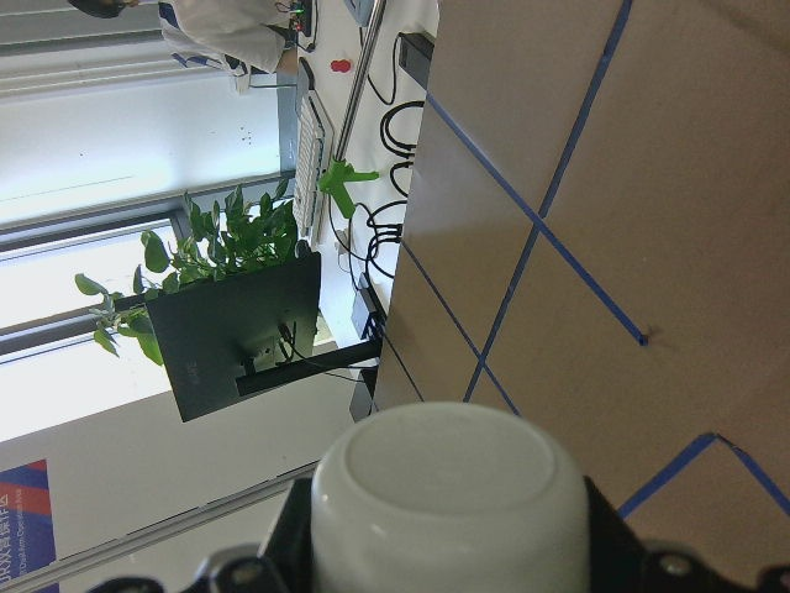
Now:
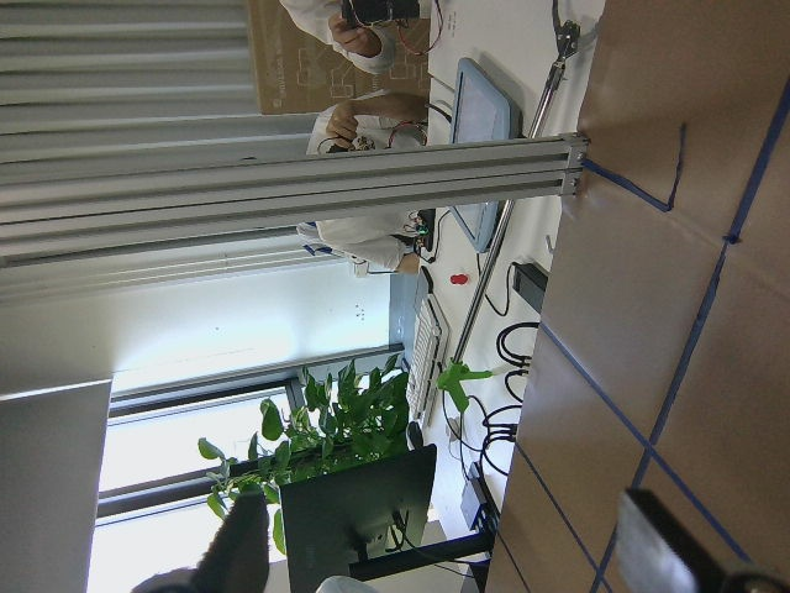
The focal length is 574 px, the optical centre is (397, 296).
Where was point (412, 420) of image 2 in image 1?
[301, 238]
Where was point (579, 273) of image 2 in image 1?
[471, 24]
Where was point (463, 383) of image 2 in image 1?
[348, 186]
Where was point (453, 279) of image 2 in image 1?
[334, 66]
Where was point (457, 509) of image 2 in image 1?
[347, 321]
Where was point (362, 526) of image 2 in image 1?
[246, 341]
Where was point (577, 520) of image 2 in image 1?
[461, 311]
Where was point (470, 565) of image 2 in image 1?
[361, 370]
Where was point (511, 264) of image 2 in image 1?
[398, 37]
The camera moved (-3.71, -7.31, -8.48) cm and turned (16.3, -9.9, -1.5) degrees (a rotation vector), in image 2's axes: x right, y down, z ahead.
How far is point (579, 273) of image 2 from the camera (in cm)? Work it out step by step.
Same point in image 1: (471, 24)
Lens distortion: small
Without the rotation = (471, 24) rotated by (-16.3, 9.9, 1.5) degrees = (569, 202)
Disparity in y = 202 - 273 = -71 px
Pixels from centre = 202 - 296 = -94 px
Depth = (focal length * move down - pixels from centre * move ahead) / disparity = (574 * (-7.31) - (-94) * (-8.48)) / (-71) = (-4195.94 - 797.12) / (-71) = -4993.06 / (-71) = 70.3 cm
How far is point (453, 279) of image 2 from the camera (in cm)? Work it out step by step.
Same point in image 1: (334, 66)
Lens distortion: small
Without the rotation = (334, 66) rotated by (-16.3, 9.9, 1.5) degrees = (439, 241)
Disparity in y = 241 - 279 = -38 px
Pixels from centre = 241 - 296 = -55 px
Depth = (focal length * move down - pixels from centre * move ahead) / disparity = (574 * (-7.31) - (-55) * (-8.48)) / (-38) = (-4195.94 - 466.4) / (-38) = -4662.34 / (-38) = 122.7 cm
